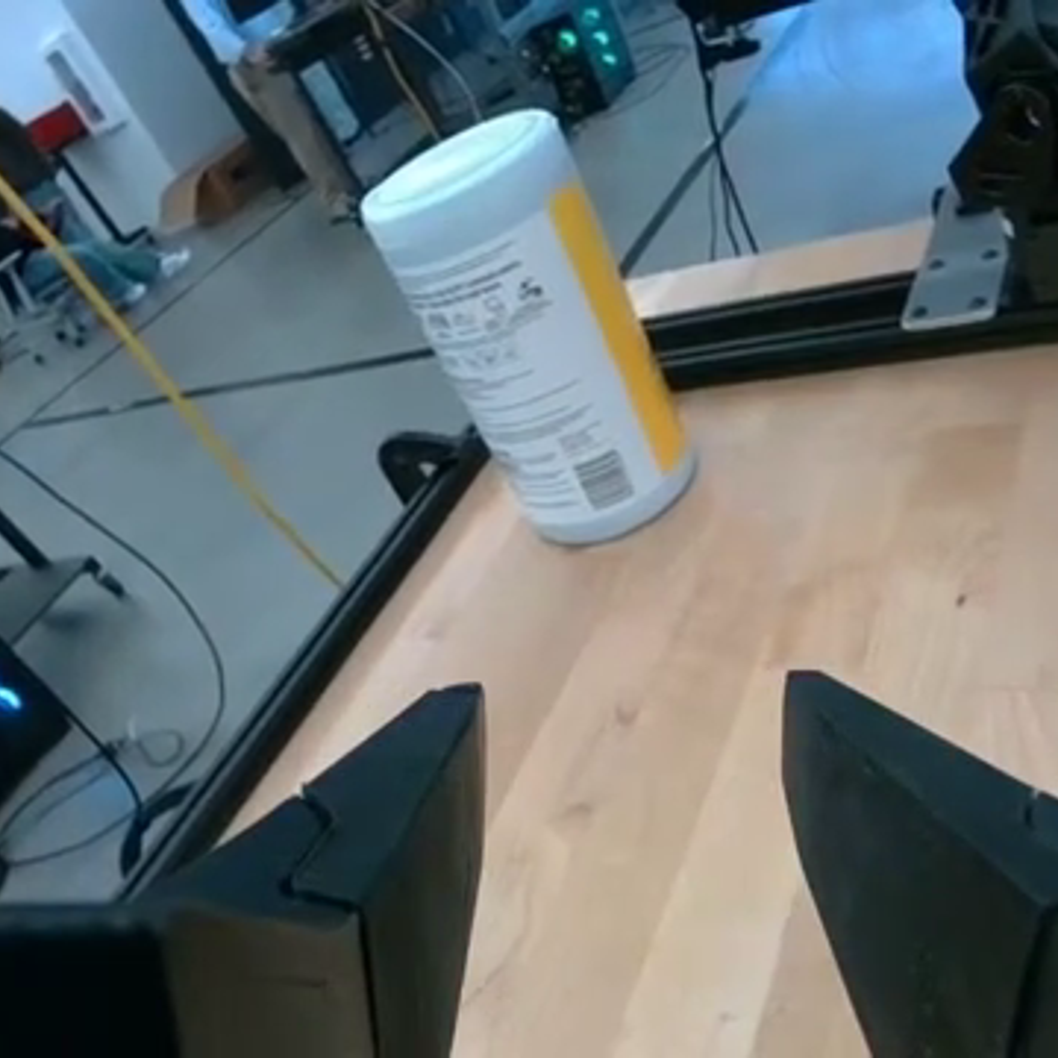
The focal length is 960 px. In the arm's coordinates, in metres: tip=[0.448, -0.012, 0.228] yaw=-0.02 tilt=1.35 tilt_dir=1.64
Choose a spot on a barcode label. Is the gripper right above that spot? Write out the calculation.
Barcode label: pixel (601, 471)
Spot straight below the gripper: below the picture
Offset right in the picture ≈ -0.045 m
Offset up in the picture ≈ 0.363 m
Picture right, in the arm's axes = (cos(yaw), sin(yaw)) = (cos(-0.02), sin(-0.02)) = (1.000, -0.020)
Picture up, in the arm's axes = (-sin(yaw), cos(yaw)) = (0.020, 1.000)
Move = offset right × picture right + offset up × picture up = -0.045 × (1.000, -0.020) + 0.363 × (0.020, 1.000) = (-0.038, 0.364) m
Goal = tip + move = (0.448, -0.012) + (-0.038, 0.364) = (0.410, 0.352) m
Length of the move = √((-0.038)² + 0.364²) = 0.366 m
Lined up (within 0.02 m)? 0.366 ≥ 0.02, so no
